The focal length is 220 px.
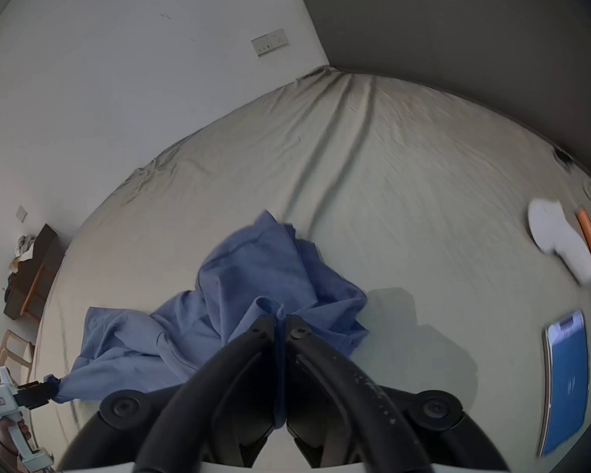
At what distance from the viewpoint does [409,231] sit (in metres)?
0.249

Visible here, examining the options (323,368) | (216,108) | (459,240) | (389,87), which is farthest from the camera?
(216,108)

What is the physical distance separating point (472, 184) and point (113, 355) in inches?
24.42

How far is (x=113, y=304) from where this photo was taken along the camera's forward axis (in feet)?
1.210

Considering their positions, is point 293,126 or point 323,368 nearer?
point 323,368

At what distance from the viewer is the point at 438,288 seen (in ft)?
0.642

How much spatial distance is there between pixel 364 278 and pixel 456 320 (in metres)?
0.112

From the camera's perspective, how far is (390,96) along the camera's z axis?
1.600 feet

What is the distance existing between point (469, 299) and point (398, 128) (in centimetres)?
36.0

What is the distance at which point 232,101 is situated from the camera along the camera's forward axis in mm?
955

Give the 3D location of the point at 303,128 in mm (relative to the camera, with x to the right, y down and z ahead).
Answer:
(24, -280, 521)

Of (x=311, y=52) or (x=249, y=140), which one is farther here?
(x=311, y=52)

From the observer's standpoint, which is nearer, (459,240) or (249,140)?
(459,240)

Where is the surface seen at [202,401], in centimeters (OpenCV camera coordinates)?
(-2.5, 4.7, 4.6)

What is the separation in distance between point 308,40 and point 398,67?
2.009 feet

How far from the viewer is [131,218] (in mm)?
623

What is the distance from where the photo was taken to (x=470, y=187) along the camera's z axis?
0.244 m

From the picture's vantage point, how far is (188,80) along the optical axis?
0.808m

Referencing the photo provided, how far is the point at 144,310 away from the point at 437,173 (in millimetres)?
550

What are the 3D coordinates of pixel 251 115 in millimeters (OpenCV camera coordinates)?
(-177, -492, 786)

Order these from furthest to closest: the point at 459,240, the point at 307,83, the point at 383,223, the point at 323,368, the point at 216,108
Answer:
1. the point at 216,108
2. the point at 307,83
3. the point at 383,223
4. the point at 459,240
5. the point at 323,368

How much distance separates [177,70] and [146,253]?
3.055 feet

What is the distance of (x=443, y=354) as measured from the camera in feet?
0.514
